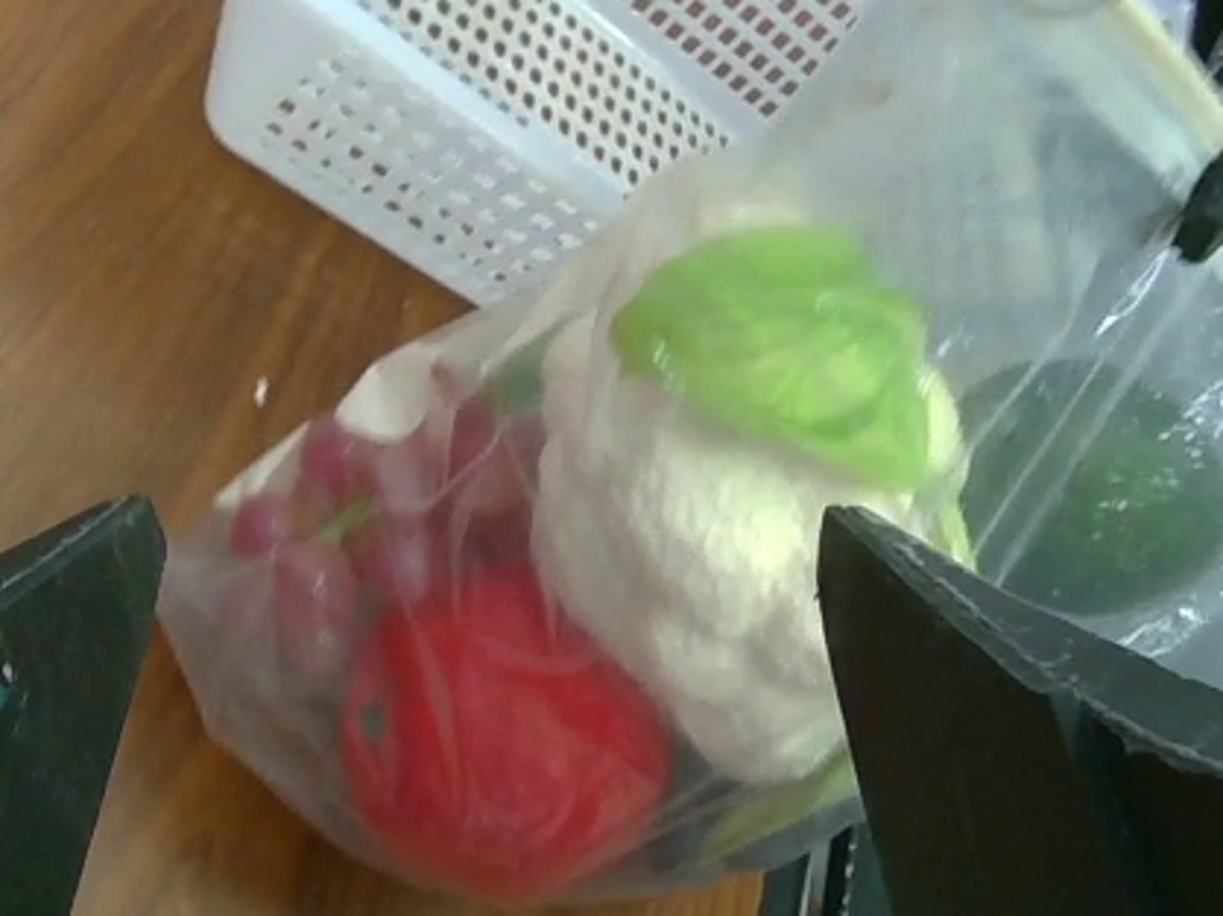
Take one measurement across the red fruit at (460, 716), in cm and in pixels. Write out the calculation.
True size ≈ 6.4 cm
Edges: (376, 627), (603, 867)
Size in pixels = √((603 − 376)² + (867 − 627)²) = 330 px
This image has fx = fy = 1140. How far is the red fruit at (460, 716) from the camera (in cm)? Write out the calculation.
Distance = focal length × true size / size in pixels = 1140 × 6.4 / 330 = 22.1 cm
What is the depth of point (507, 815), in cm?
21.5
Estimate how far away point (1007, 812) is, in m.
0.09
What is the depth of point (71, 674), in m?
0.12
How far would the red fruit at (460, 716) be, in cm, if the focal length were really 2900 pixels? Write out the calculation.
Distance = focal length × true size / size in pixels = 2900 × 6.4 / 330 = 56.2 cm
